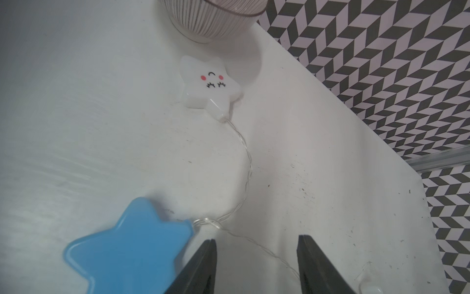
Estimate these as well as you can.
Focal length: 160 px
Query: robot gripper, reach the white star at (x=209, y=86): which vertical image direction?
Result: up
Query: Moving the blue star at (x=130, y=244) horizontally to reach the white star at (x=209, y=86): right or left?
Result: right
Query: Going by the picture alone, is the white star at (x=209, y=86) up or down from the blue star at (x=130, y=244)? One word.
Result: up
Query: Taking the blue star at (x=130, y=244) as the reference, is the white star at (x=209, y=86) farther or closer from the camera's point of view?
Result: farther
